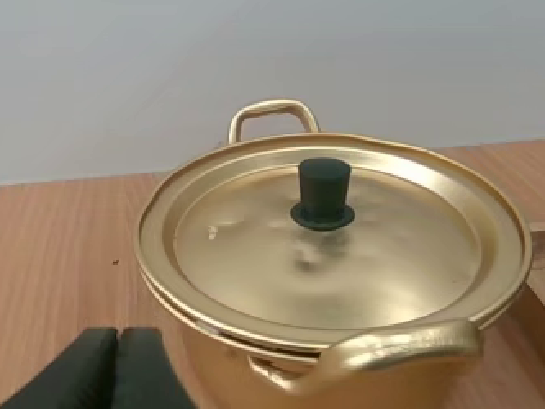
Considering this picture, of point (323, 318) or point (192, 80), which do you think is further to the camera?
point (192, 80)

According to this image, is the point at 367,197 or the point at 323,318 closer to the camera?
the point at 323,318

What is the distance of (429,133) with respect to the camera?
50.6cm

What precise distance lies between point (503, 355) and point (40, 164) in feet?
1.11

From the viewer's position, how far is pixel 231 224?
0.28 metres

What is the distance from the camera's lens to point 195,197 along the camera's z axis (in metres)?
0.31

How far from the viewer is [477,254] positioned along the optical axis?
0.886 feet

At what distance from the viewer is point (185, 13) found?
428mm

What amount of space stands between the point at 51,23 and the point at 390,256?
11.31 inches

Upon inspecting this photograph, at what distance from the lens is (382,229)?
0.914ft

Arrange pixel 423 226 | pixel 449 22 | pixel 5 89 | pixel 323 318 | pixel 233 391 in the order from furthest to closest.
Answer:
pixel 449 22, pixel 5 89, pixel 423 226, pixel 233 391, pixel 323 318

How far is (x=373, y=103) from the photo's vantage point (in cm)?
48.7

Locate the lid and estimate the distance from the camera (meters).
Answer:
(333,238), 0.271 meters

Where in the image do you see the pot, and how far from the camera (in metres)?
[333, 296], 0.243 metres

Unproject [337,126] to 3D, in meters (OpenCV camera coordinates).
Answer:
(0.048, -0.059, 0.493)

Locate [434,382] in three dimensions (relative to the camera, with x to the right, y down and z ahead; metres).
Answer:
(0.060, 0.067, 0.250)

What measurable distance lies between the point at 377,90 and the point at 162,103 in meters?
0.16

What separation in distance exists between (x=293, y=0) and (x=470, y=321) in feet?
0.95

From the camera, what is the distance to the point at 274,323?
22.8 cm
